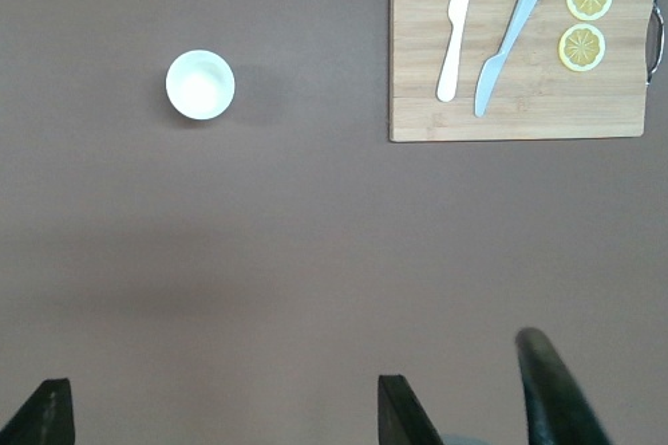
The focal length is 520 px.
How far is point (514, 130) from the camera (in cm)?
66.9
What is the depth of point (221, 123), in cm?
66.6
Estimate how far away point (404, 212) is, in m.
0.687
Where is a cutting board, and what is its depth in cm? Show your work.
Location: (522, 43)
Edges: (390, 43), (647, 41)
Apparent size = sqrt((647 - 390)**2 + (43 - 41)**2) = 257 px
True size ~ 33.6 cm
Distance from the camera = focal length * true size / apparent size = 520 * 33.6 / 257 = 68.0 cm
